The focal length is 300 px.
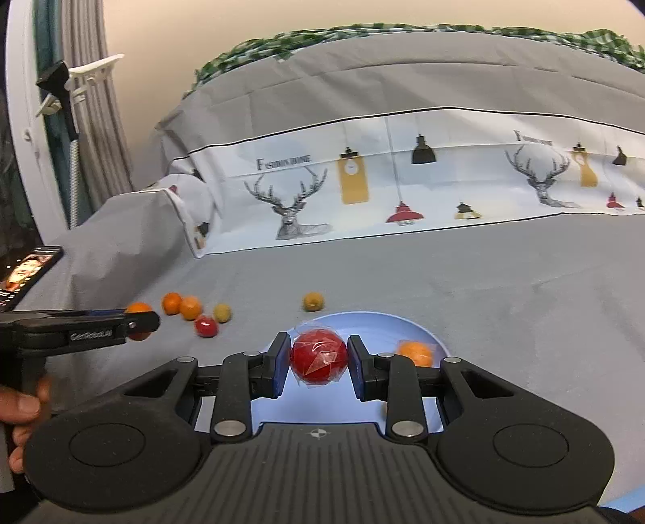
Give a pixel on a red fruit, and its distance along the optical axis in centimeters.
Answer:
(207, 325), 38.6 centimeters

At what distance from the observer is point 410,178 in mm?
636

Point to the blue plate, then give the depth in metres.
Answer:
(427,333), 0.296 metres

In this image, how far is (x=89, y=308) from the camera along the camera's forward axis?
0.348 meters

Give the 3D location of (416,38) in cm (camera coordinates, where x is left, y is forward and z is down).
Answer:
(-23.3, 53.6, -55.7)

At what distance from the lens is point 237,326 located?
1.333 ft

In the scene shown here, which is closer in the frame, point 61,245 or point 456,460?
point 456,460

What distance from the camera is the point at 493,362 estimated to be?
26.1 centimetres

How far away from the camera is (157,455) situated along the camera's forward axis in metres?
0.044

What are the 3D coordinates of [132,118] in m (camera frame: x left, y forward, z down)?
(0.714, 0.882, -0.582)

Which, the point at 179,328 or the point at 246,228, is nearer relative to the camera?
the point at 179,328

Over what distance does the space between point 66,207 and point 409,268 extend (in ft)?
3.594

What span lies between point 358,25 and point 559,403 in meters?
0.905

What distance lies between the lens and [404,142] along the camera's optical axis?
2.014 feet

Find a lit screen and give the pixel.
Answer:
(28,274)

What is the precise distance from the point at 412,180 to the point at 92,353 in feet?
2.309

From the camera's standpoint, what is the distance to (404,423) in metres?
0.060

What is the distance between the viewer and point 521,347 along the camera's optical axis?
0.267m

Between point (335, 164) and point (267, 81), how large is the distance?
11.03 inches

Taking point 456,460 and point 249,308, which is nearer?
point 456,460
